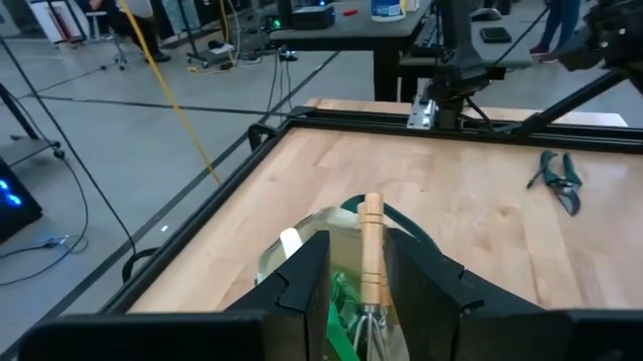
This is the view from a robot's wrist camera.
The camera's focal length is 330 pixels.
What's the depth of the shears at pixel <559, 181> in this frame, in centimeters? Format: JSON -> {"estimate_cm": 54}
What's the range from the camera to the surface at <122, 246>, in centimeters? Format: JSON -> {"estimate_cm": 175}
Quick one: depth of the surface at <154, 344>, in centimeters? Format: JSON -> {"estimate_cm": 4}
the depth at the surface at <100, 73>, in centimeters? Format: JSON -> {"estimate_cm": 466}
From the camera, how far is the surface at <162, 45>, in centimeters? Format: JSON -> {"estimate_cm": 513}
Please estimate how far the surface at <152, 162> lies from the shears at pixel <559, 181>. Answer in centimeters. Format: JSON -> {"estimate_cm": 258}
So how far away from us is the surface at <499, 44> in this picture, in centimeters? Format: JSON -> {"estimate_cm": 98}
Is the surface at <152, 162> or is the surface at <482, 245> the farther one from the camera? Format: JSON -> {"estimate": "surface at <152, 162>"}
